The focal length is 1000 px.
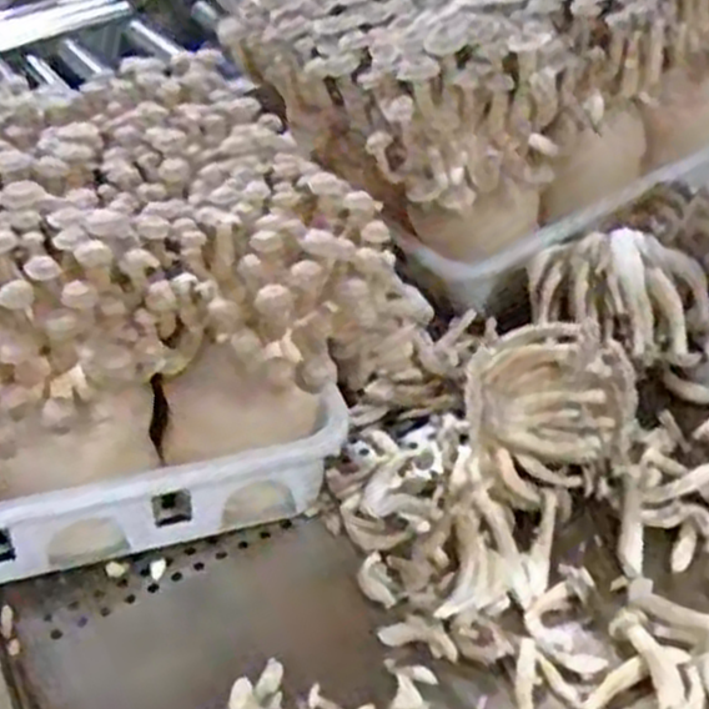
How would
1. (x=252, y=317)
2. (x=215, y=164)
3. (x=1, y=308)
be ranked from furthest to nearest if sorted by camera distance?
(x=215, y=164), (x=252, y=317), (x=1, y=308)

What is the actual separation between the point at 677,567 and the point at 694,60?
558 mm

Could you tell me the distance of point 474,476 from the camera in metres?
0.820

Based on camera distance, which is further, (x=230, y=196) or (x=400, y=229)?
(x=400, y=229)

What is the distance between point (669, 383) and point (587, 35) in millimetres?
338

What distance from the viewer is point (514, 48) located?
879 mm

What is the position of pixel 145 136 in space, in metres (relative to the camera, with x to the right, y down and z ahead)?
(-0.184, -0.192, 0.865)

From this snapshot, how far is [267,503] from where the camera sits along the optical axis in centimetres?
87.0

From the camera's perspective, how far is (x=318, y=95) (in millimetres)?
1072

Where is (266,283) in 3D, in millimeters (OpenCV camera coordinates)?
(-61, -50, 693)

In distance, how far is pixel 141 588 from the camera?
844 millimetres

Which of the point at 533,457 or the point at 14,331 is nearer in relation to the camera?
the point at 14,331

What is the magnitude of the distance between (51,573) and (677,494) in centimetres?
51.6

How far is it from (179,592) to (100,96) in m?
0.464

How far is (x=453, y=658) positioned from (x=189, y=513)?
0.246 m

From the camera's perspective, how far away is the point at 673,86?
1074 millimetres

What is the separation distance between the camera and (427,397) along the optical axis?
0.972m

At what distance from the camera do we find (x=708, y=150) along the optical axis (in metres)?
1.131

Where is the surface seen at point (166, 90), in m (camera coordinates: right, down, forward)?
(-0.180, -0.254, 0.942)

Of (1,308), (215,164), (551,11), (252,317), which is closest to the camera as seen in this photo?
(1,308)

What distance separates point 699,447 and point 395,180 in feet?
1.230

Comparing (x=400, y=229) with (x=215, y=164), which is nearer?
(x=215, y=164)

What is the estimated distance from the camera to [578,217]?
1.051 metres
